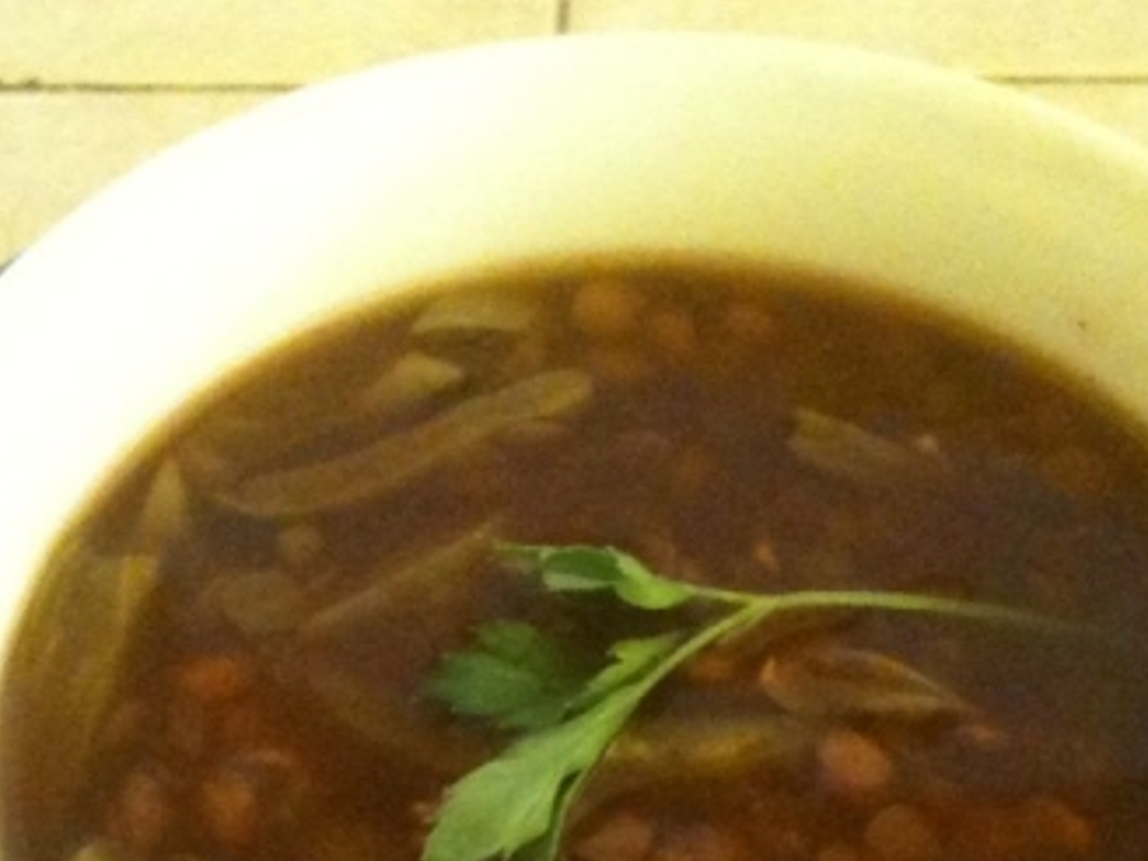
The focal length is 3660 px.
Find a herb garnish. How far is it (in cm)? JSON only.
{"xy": [596, 694], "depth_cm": 32.0}
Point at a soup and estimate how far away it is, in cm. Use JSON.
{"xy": [645, 750], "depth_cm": 32.4}
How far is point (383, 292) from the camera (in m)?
0.367
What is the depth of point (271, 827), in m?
0.328
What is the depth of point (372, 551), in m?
0.348
